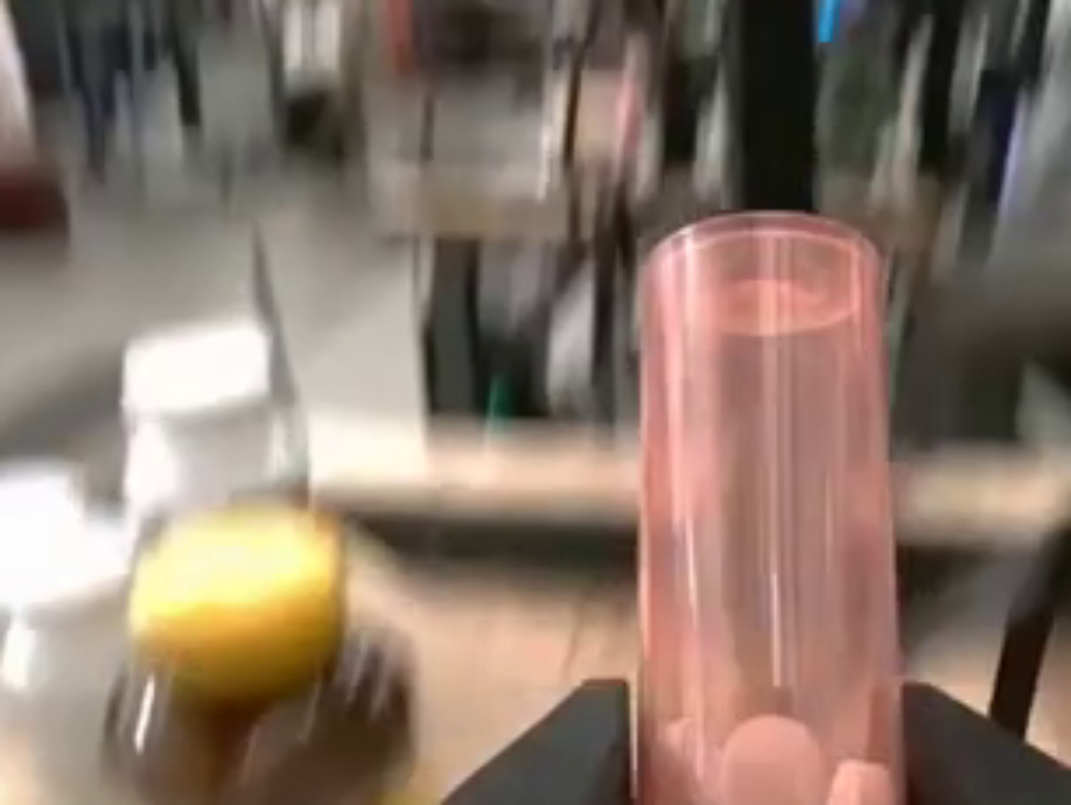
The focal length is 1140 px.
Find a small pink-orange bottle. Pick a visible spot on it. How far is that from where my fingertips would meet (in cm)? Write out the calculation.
Where the fingertips would meet: pixel (777, 738), depth ≈ 11.0 cm
Small pink-orange bottle: pixel (768, 533), depth ≈ 9.5 cm
Forward = object depth - fingertip depth = 9.5 - 11.0 = -1.5 cm
Right of the fingertips ≈ -0.2 cm
Down from the fingertips ≈ -2.0 cm
Distance = sqrt(forward^2 + right^2 + down^2) = sqrt((-1.5)^2 + (-0.2)^2 + (-2.0)^2) = 2.5 cm
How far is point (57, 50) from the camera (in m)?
4.667
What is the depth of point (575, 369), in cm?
256.5
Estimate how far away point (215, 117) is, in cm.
501.8
